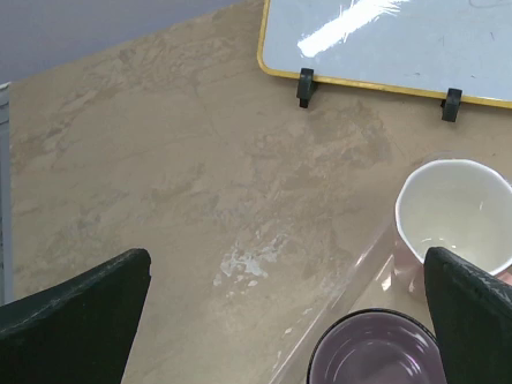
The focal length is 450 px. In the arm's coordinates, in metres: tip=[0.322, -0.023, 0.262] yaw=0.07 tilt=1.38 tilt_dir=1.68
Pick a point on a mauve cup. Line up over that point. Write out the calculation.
Mauve cup: at (381, 382)
Spot straight below the gripper: (332, 353)
Error right in the picture ~ 0.029 m
Error up in the picture ~ -0.015 m
Picture right, in the arm's axes = (cos(yaw), sin(yaw)) = (cos(0.07), sin(0.07)) = (0.998, 0.070)
Picture up, in the arm's axes = (-sin(yaw), cos(yaw)) = (-0.070, 0.998)
Move = error right * picture right + error up * picture up = 0.029 * (0.998, 0.070) + (-0.015) * (-0.070, 0.998) = (0.030, -0.013) m
Target = tip + move = (0.322, -0.023) + (0.030, -0.013) = (0.352, -0.036) m
Length of the move = sqrt(0.030**2 + (-0.013)**2) = 0.033 m
Lined up already (within 0.02 m)? 0.033 >= 0.02, so no
